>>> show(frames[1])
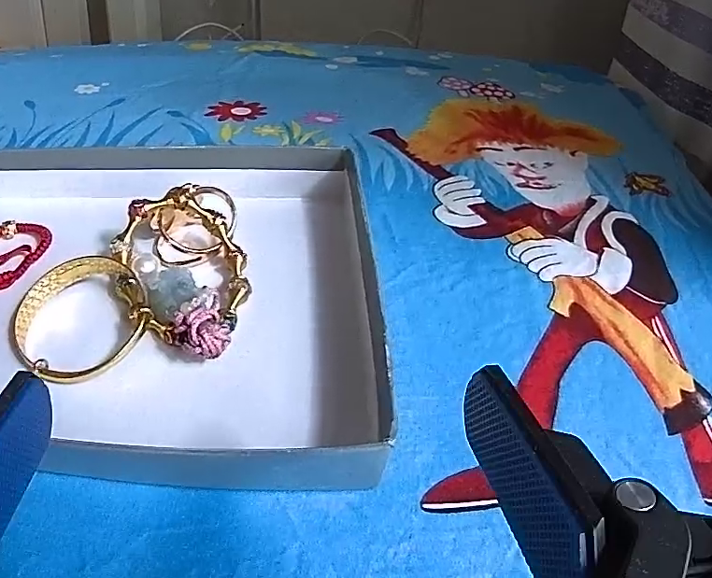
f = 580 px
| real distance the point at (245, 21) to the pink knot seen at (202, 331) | 62.0 centimetres |
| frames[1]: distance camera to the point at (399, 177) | 33.4 centimetres |
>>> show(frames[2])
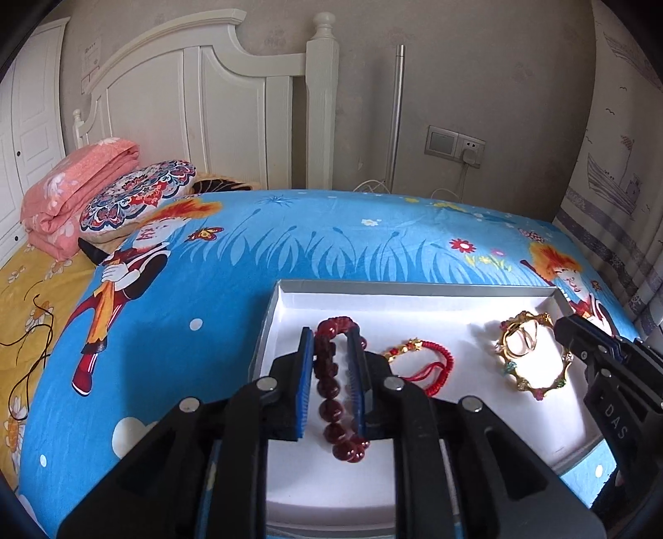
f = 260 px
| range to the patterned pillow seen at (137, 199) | 43.5 centimetres |
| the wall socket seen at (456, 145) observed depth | 59.5 centimetres |
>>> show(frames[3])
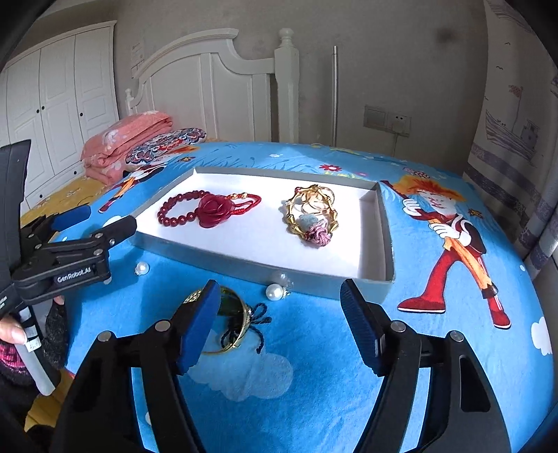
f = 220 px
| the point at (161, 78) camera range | 94.4 centimetres |
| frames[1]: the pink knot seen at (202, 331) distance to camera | 20.9 centimetres |
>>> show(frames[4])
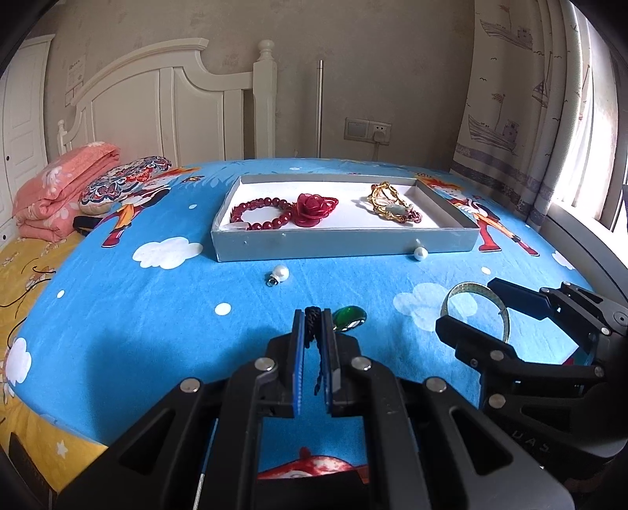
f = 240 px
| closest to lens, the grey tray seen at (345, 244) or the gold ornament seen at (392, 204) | the grey tray |
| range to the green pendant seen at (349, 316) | 16.0 centimetres |
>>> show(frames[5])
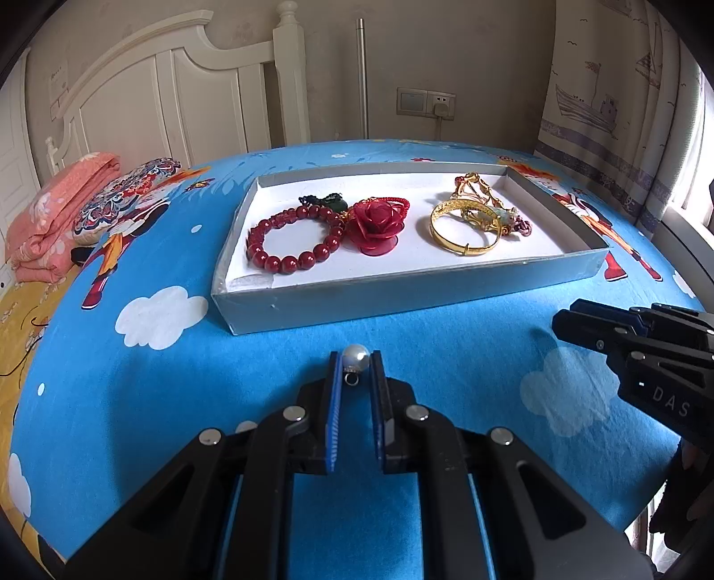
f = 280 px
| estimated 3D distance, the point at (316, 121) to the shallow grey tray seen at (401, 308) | 78.2 centimetres |
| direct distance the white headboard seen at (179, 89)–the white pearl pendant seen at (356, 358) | 100.3 centimetres |
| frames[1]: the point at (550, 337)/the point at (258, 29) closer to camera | the point at (550, 337) |
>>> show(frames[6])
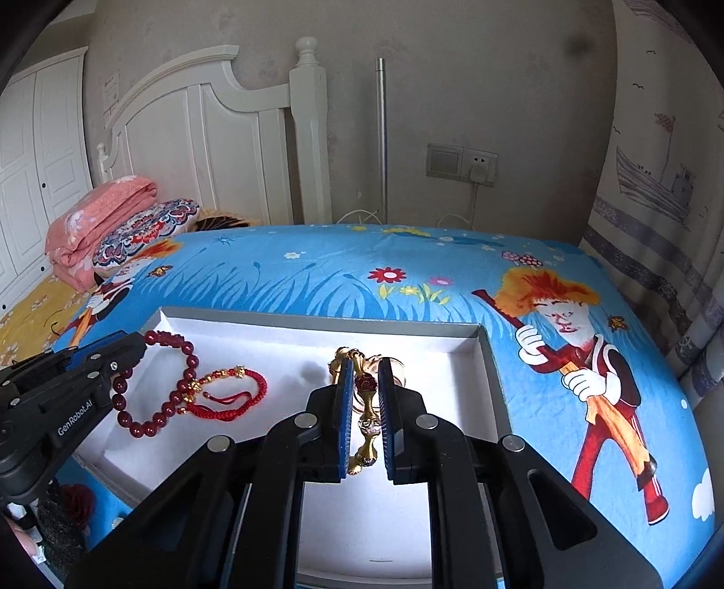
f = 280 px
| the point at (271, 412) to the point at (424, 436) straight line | 13.4 centimetres |
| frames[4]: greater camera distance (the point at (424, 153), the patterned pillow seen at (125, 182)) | the point at (424, 153) |
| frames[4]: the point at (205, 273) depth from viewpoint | 20.3 centimetres |
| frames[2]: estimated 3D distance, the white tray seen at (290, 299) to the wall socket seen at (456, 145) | 67.2 centimetres |
